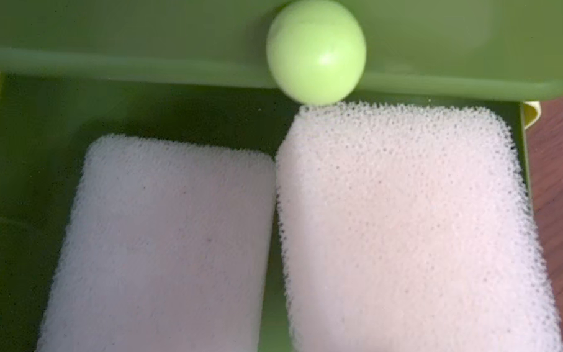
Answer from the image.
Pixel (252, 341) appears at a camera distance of 0.16 m.
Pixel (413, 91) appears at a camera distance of 0.13 m.
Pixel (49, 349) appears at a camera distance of 0.16 m.
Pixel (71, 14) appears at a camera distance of 0.10 m.
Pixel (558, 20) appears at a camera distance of 0.09 m.
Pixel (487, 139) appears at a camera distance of 0.12 m.
